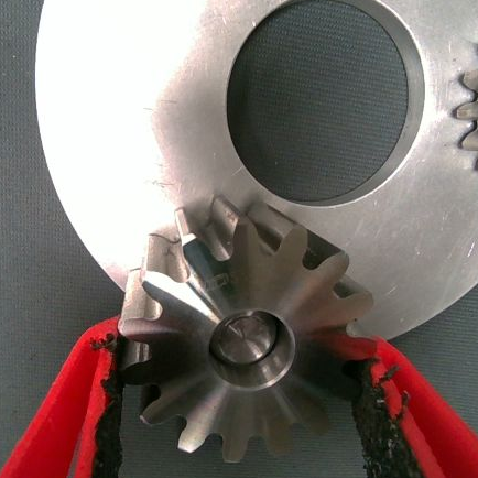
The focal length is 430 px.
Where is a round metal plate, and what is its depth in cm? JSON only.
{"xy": [139, 42], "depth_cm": 9.5}
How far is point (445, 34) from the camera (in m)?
0.102
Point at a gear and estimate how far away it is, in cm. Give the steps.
Position in the image: (237, 314)
Edge pixels: (178, 442), (304, 228)
Apparent size = sqrt((304 - 178)**2 + (442 - 228)**2) = 248 px
Actual size ~ 4.8 cm
Depth = focal length * actual size / apparent size = 430 * 4.8 / 248 = 8.3 cm
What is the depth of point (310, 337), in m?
0.080
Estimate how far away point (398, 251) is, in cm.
11.6
